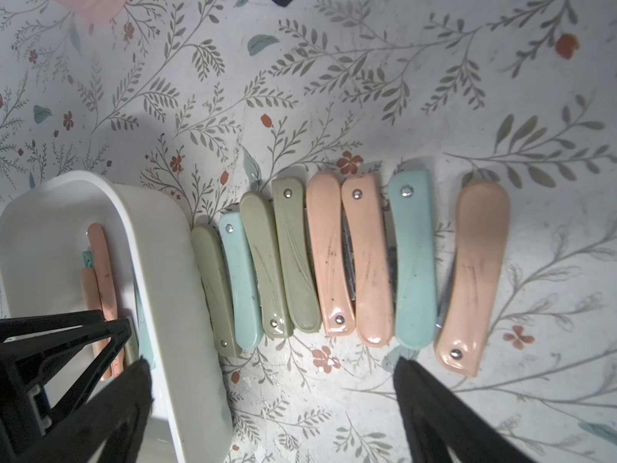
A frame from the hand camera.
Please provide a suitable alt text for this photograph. A row of slim pastel-handled objects lies on a floral-patterned surface beside a white container.
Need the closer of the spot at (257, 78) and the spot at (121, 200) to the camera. the spot at (121, 200)
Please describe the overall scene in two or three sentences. Several slim, pastel-coloured objects with metal pins are arranged side by side on a pale surface printed with leaves and small reddish flowers. To the left stands a white container holding more slender items, with a black gripper finger extending over it. Additional dark gripper parts are visible along the lower edge.
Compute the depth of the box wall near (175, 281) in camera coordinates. 170 millimeters
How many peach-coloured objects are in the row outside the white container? Three peach-coloured objects.
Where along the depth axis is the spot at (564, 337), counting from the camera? 149 millimeters
